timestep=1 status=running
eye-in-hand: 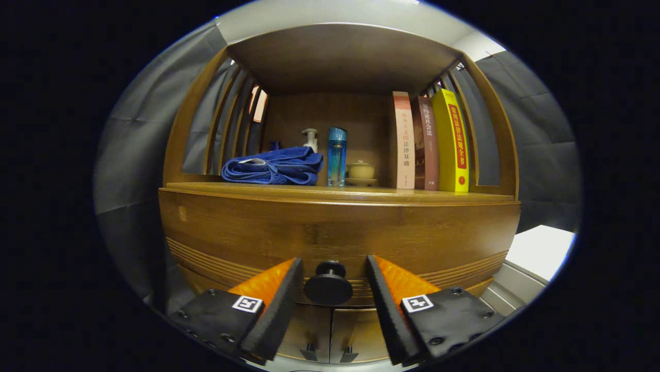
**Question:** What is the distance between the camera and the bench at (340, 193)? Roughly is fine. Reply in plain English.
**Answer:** Roughly 170 millimeters.

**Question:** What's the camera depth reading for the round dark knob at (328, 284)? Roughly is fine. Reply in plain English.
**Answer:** Approximately 123 millimeters.

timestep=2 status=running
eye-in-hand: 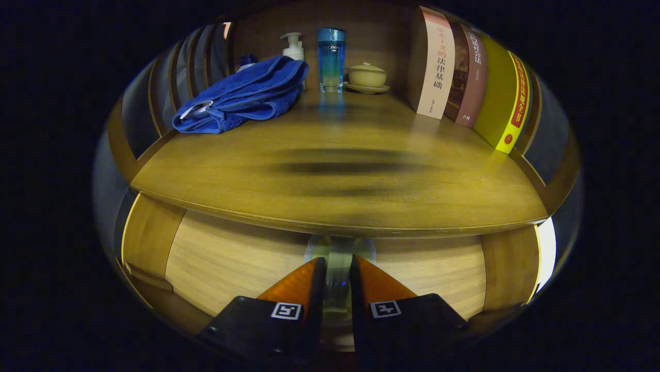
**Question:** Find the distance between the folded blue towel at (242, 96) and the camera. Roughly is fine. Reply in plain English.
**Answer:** Depth: 134 millimeters.

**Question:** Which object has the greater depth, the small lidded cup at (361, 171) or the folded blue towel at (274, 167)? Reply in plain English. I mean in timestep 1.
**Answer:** I think the small lidded cup.

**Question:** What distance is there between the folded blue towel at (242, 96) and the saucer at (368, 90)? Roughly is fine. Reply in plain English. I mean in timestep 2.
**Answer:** Roughly 227 millimeters.

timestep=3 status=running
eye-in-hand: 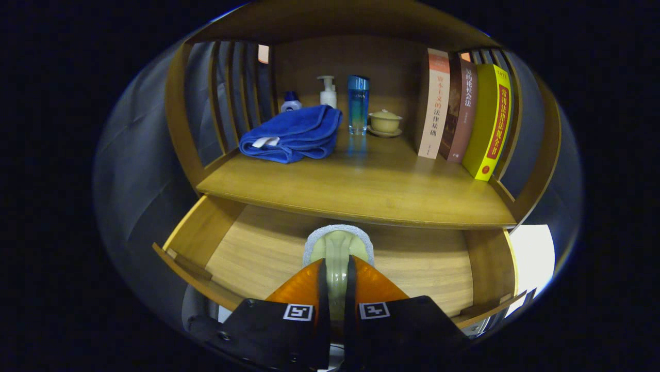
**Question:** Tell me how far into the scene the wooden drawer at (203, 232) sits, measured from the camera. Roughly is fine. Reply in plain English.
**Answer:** Roughly 243 millimeters from the viewpoint.

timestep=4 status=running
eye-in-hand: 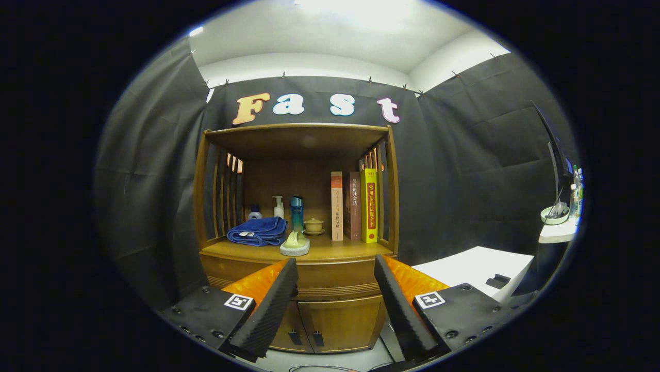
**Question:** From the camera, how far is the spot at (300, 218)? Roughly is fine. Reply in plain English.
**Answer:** The spot at (300, 218) sits about 724 millimeters away.

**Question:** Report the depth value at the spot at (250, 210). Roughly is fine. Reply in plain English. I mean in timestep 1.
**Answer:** It's about 167 millimeters away.

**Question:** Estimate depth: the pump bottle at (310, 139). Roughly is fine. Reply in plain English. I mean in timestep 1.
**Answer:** Estimated at 498 millimeters.

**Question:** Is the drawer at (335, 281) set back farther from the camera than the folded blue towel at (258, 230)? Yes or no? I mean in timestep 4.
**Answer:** No.

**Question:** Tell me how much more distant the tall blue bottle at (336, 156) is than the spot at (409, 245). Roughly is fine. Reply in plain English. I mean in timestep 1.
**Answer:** Something like 318 millimeters.

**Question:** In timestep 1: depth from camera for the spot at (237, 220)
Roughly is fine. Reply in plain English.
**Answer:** Looks like 168 millimeters.

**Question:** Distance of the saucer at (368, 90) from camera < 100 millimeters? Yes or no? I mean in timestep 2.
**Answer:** No.

